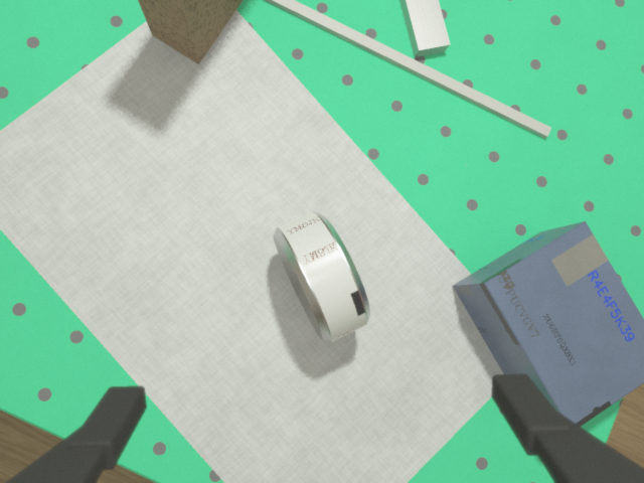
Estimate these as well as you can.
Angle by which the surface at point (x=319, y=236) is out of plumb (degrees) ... 57
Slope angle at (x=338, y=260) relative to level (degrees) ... 7
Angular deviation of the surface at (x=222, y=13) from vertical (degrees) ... 0
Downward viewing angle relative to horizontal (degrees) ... 81
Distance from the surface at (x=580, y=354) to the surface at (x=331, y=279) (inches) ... 7
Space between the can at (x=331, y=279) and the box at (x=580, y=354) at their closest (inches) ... 3
